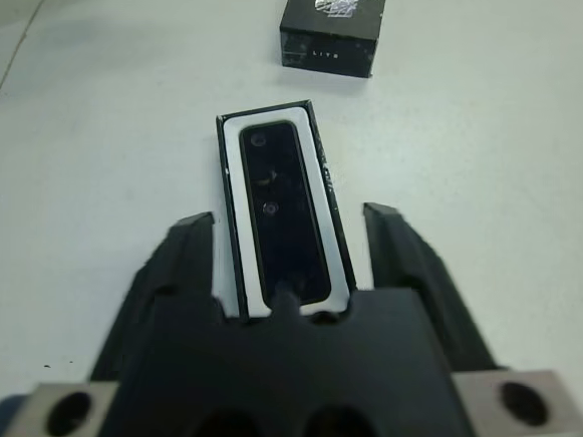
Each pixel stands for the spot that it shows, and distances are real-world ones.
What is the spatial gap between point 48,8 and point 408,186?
27.7cm

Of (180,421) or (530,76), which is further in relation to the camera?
(530,76)

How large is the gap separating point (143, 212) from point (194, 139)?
4.9 cm

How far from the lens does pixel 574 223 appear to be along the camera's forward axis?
14.5cm

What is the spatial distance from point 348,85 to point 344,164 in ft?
0.17

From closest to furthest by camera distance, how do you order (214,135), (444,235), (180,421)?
(180,421) → (444,235) → (214,135)

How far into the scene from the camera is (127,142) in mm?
171

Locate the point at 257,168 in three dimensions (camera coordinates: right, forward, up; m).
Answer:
(-0.016, 0.140, 0.023)

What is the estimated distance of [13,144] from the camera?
0.572ft

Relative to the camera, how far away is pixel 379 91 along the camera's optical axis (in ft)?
0.58

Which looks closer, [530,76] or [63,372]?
[63,372]

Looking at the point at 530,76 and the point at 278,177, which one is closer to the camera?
the point at 278,177

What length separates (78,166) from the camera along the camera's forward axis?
16.8 centimetres

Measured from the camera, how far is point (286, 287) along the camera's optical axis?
4.81 inches

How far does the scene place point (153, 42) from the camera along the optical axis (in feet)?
0.64

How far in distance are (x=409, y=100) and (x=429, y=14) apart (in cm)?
7.1

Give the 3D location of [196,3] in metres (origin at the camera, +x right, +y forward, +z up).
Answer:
(-0.065, 0.205, 0.146)

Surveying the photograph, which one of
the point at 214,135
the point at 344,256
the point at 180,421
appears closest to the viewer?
the point at 180,421

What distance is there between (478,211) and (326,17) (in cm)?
13.0

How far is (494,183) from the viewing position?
0.506 ft

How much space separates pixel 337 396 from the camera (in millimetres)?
44

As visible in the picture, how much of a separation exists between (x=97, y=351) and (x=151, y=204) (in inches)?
2.90

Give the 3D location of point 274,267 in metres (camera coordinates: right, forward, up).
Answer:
(-0.007, 0.125, -0.021)
